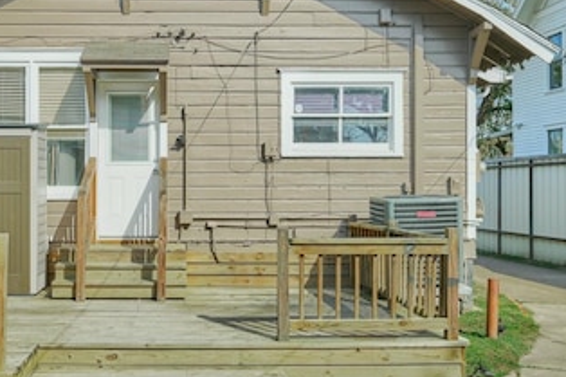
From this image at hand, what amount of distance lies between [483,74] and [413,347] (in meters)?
4.92

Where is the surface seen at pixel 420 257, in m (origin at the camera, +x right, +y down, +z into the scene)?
(1.19, 0.60, 6.67)

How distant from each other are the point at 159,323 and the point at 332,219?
3289mm

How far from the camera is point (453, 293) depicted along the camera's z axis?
617 cm

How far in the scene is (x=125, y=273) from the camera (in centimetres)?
824

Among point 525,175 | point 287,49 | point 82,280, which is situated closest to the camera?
point 82,280

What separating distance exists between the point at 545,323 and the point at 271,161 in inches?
149

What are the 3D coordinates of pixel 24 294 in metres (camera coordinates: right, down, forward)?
(-2.93, 1.21, 8.02)

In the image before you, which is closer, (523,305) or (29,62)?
(29,62)

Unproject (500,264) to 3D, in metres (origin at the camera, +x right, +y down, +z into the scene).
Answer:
(4.58, 1.62, 16.54)

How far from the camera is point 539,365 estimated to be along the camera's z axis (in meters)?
7.24

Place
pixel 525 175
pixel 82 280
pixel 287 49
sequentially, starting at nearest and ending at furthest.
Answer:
pixel 82 280 < pixel 287 49 < pixel 525 175

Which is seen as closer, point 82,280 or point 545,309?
point 82,280

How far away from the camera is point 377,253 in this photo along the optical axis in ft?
20.1

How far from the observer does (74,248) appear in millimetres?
8569

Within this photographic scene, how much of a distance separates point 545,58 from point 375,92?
6.70 feet

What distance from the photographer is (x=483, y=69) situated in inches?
405

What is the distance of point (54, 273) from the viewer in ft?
27.8

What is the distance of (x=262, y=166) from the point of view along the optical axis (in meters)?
9.24

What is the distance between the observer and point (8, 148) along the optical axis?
7.90m

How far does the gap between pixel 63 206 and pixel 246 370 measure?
13.2ft

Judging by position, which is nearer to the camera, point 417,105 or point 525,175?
point 417,105

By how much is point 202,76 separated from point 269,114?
96 centimetres
